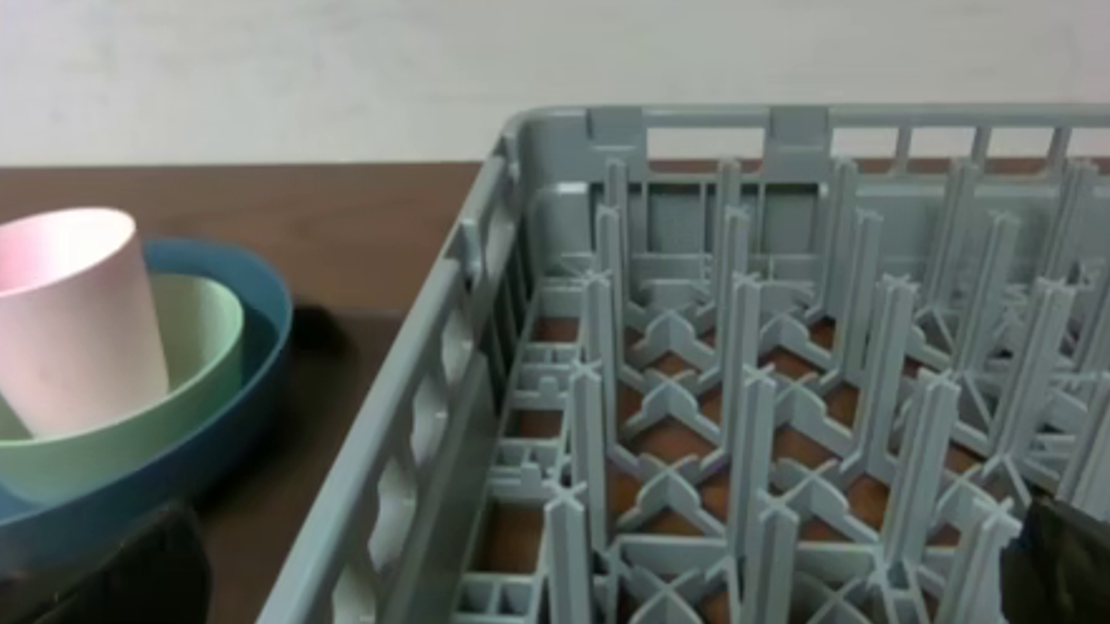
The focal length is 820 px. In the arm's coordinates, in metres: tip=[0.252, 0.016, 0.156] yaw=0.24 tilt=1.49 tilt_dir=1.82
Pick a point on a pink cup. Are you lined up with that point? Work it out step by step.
Pink cup: pixel (39, 293)
Spot straight below the gripper: below the image
Error right in the image ≈ -0.206 m
Error up in the image ≈ 0.184 m
Image right, in the arm's axes = (cos(yaw), sin(yaw)) = (cos(0.24), sin(0.24)) = (0.971, 0.238)
Image up, in the arm's axes = (-sin(yaw), cos(yaw)) = (-0.238, 0.971)
Move = error right × image right + error up × image up = -0.206 × (0.971, 0.238) + 0.184 × (-0.238, 0.971) = (-0.244, 0.130) m
New position = tip + move = (0.252, 0.016) + (-0.244, 0.130) = (0.008, 0.146) m
Length of the move = √((-0.244)² + 0.130²) = 0.276 m
Lined up (within 0.02 m)? 0.276 ≥ 0.02, so no
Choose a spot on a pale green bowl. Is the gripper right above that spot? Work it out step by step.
Pale green bowl: pixel (51, 469)
Spot straight below the gripper: below the image
Error right in the image ≈ -0.204 m
Error up in the image ≈ 0.152 m
Image right, in the arm's axes = (cos(yaw), sin(yaw)) = (cos(0.24), sin(0.24)) = (0.971, 0.238)
Image up, in the arm's axes = (-sin(yaw), cos(yaw)) = (-0.238, 0.971)
Move = error right × image right + error up × image up = -0.204 × (0.971, 0.238) + 0.152 × (-0.238, 0.971) = (-0.234, 0.099) m
New position = tip + move = (0.252, 0.016) + (-0.234, 0.099) = (0.018, 0.115) m
Length of the move = √((-0.234)² + 0.099²) = 0.254 m
Lined up (within 0.02 m)? 0.254 ≥ 0.02, so no
